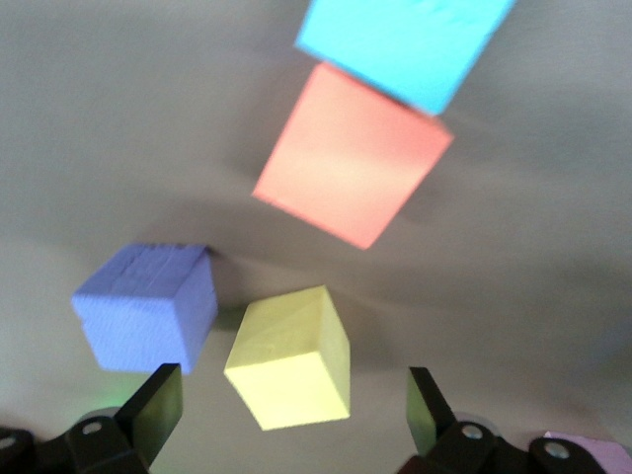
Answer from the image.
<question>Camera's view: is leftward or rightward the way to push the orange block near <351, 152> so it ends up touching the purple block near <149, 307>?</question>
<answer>Leftward.</answer>
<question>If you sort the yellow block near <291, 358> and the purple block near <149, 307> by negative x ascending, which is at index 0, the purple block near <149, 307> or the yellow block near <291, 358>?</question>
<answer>The yellow block.</answer>
